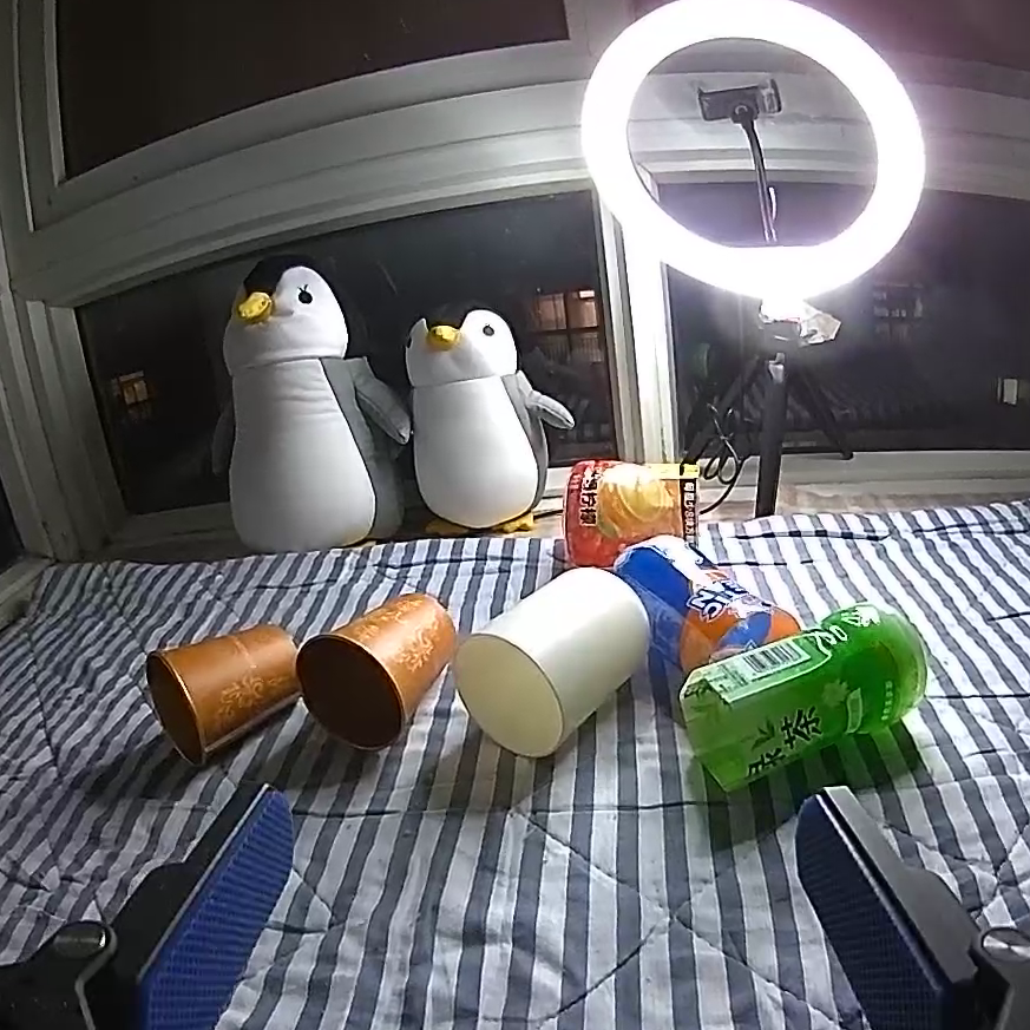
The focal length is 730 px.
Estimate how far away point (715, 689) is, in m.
0.321
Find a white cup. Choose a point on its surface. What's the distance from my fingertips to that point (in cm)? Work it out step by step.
Where the fingertips would meet: at (547, 795), depth ≈ 12.9 cm
White cup: at (535, 674), depth ≈ 34.9 cm
Ahead = object depth - fingertip depth = 34.9 - 12.9 = 22.0 cm
Right of the fingertips ≈ -0.4 cm
Down from the fingertips ≈ 0.2 cm
Distance = √(ahead² + right² + down²) = √(22.0² + (-0.4)² + 0.2²) = 22.0 cm
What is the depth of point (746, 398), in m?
0.630
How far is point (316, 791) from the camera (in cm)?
37.2
